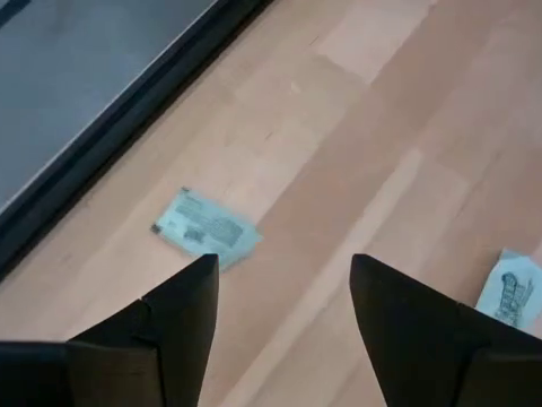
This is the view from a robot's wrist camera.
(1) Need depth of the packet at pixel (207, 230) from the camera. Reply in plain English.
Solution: Around 22 cm.
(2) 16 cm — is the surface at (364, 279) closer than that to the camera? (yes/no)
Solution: yes
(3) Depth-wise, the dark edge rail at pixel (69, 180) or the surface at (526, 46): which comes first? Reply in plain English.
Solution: The dark edge rail at pixel (69, 180) is nearer.
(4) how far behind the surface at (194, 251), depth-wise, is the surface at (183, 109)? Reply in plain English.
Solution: Roughly 3 cm.
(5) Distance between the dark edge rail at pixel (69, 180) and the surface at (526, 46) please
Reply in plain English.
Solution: Roughly 33 cm in a straight line.
